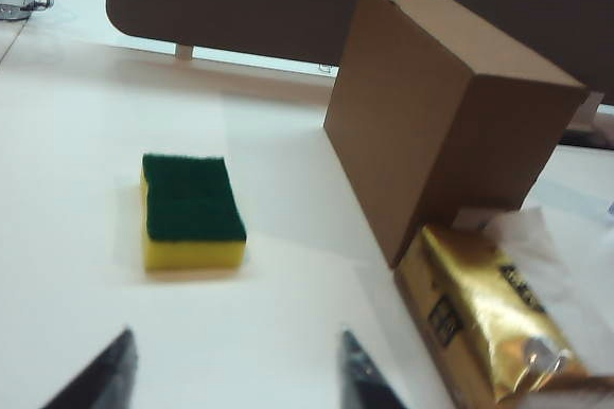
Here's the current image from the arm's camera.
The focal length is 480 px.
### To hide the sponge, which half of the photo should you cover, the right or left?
left

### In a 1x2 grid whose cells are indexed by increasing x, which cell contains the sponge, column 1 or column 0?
column 0

